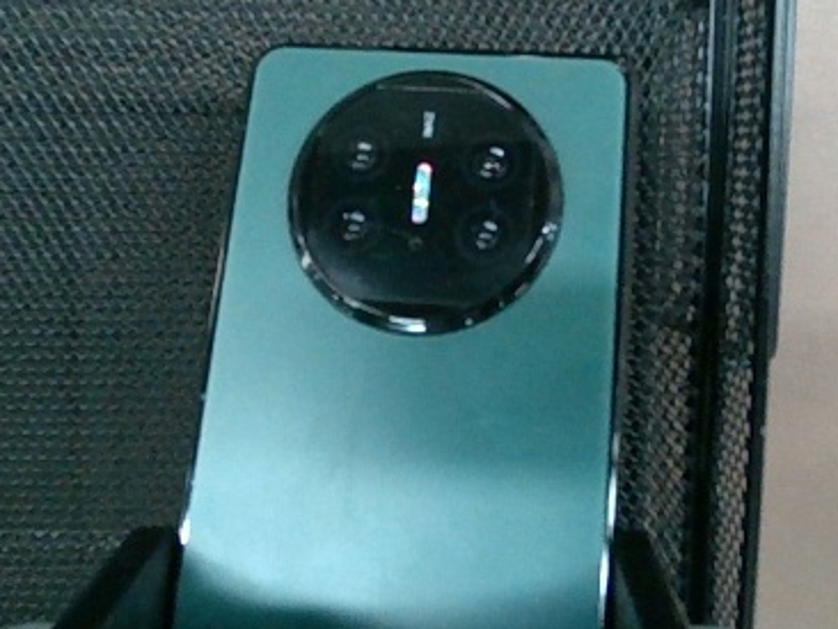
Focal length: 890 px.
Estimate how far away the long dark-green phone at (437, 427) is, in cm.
15.0
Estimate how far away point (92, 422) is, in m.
0.323
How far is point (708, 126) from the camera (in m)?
0.204
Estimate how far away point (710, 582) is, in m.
0.201
